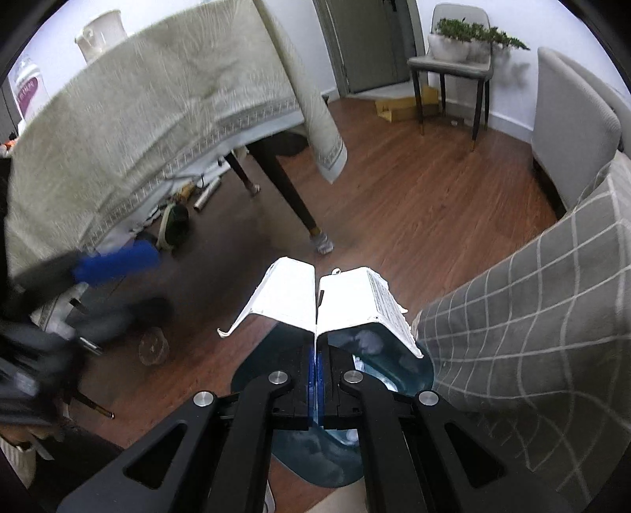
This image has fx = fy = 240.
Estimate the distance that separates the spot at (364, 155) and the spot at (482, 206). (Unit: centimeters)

60.4 centimeters

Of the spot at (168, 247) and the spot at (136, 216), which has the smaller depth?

The spot at (136, 216)

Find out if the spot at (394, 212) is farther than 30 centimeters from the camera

Yes

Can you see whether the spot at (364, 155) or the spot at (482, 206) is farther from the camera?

The spot at (364, 155)

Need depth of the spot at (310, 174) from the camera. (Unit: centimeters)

106.3 centimeters

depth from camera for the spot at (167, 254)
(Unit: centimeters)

100.8 centimeters

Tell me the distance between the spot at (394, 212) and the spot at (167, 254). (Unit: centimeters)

101.6 centimeters

